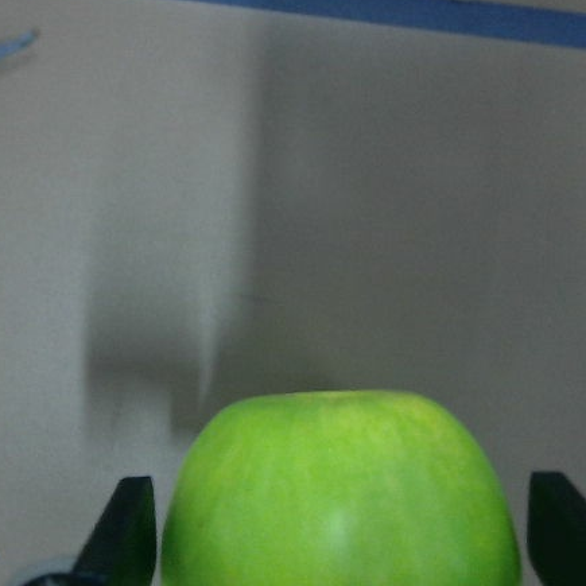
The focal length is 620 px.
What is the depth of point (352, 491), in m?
0.133
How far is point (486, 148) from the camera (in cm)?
18.1
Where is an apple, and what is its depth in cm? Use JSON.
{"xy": [326, 488], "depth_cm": 13.4}
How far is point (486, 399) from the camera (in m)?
0.186
